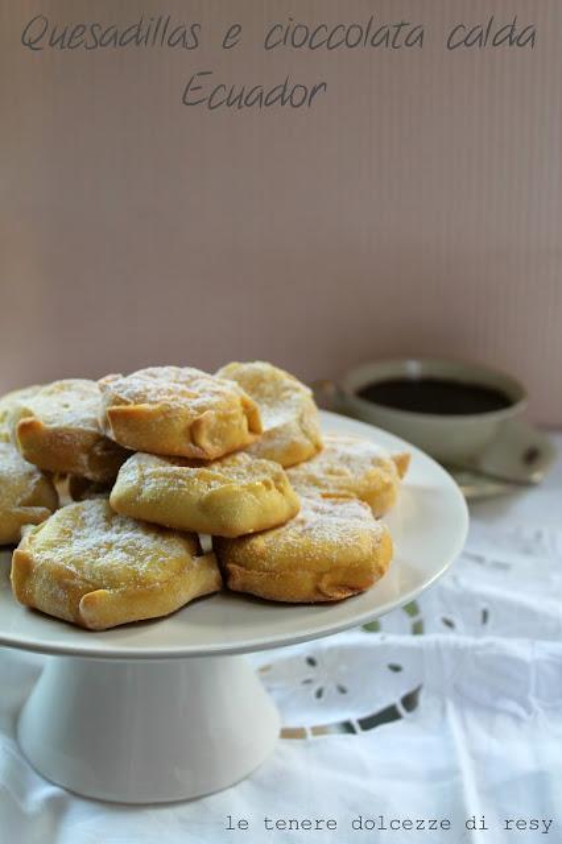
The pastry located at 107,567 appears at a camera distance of 0.588 m.
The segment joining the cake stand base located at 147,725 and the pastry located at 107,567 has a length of 0.098 m.
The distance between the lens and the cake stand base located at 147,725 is 0.654 m.
